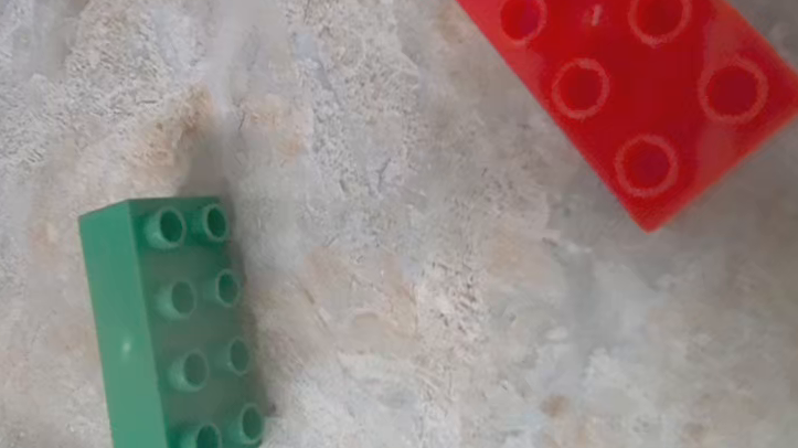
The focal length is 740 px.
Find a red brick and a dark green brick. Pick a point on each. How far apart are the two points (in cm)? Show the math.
Red brick: at (618, 22), depth ~ 12.6 cm
Dark green brick: at (177, 342), depth ~ 17.8 cm
Offset in the image plane ~ 10.7 cm
Depth offset = 17.8 - 12.6 = 5.2 cm
Distance = sqrt(offset in the image plane**2 + depth offset**2) = sqrt(10.7**2 + 5.2**2) = 11.9 cm
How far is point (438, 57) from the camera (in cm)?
16.6
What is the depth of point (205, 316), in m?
0.186
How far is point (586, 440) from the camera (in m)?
0.150
